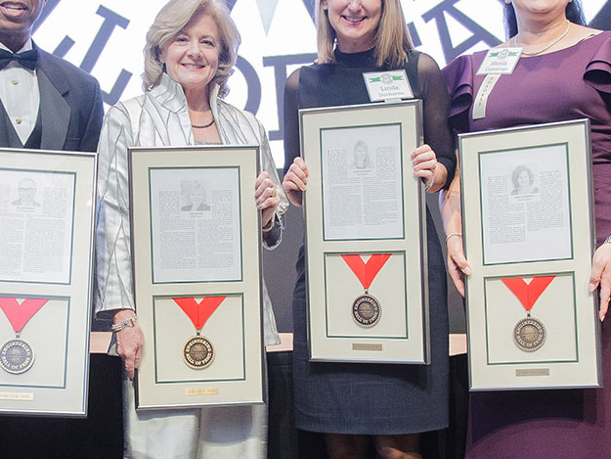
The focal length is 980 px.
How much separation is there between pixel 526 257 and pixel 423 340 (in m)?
0.30

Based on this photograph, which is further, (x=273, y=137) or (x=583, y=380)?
(x=273, y=137)

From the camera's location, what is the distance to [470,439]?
248 centimetres

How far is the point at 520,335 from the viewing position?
2283mm

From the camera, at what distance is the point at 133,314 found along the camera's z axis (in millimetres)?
2277

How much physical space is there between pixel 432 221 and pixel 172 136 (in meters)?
0.70

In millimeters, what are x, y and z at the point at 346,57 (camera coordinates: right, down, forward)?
(101, -434, 2536)

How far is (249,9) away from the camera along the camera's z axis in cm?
347

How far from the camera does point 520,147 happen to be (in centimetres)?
231

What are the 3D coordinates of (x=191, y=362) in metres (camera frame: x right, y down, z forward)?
(-0.27, 0.31, 2.26)

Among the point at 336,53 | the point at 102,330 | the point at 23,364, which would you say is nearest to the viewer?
the point at 23,364

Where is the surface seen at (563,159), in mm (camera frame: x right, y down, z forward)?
(583, -157, 2276)

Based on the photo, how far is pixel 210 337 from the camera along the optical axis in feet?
7.48

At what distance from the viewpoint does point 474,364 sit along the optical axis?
90.6 inches

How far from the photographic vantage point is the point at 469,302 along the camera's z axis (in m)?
2.33

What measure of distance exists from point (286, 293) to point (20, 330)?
1526 millimetres

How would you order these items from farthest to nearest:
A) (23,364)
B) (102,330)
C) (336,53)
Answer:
(102,330) → (336,53) → (23,364)

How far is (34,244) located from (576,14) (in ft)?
4.84

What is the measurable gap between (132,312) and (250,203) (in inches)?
14.9

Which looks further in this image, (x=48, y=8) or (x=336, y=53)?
(x=48, y=8)

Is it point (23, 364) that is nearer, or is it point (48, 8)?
point (23, 364)

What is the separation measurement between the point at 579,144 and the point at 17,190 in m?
1.26

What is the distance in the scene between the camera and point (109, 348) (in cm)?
256
